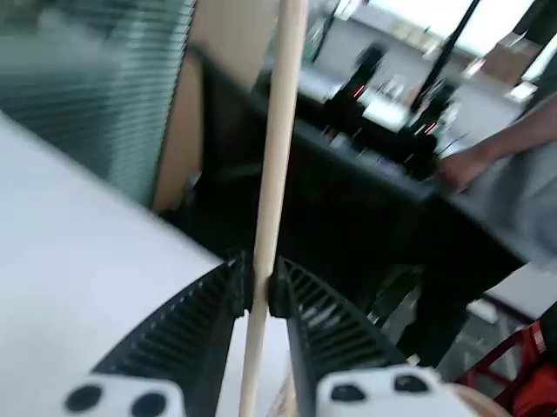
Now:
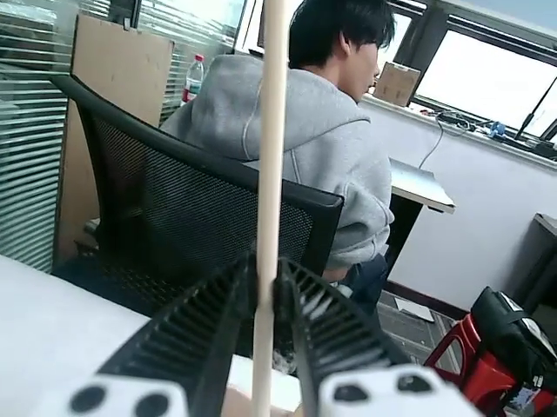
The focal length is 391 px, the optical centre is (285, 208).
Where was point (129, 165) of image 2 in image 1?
[234, 131]
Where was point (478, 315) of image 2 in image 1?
[545, 326]
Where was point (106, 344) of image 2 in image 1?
hidden
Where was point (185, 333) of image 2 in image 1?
on the gripper
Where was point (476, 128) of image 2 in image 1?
out of view
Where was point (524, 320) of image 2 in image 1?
out of view
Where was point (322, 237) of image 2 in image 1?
[401, 223]
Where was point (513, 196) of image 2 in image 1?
out of view
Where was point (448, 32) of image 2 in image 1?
out of view
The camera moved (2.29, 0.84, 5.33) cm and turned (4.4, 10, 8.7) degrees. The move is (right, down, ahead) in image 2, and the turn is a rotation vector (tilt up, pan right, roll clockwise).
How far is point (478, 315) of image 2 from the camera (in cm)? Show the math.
In image 1: (545, 326)
Lens distortion: small
Without the rotation = (545, 326) rotated by (-4.4, -10, -8.7) degrees = (476, 313)
Shift in x = 476 - 478 = -2 px, too small to triangulate
Depth: about 129.2 cm
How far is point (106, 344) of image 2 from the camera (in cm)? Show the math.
In image 1: hidden, so can't triangulate
Depth: about 38.9 cm
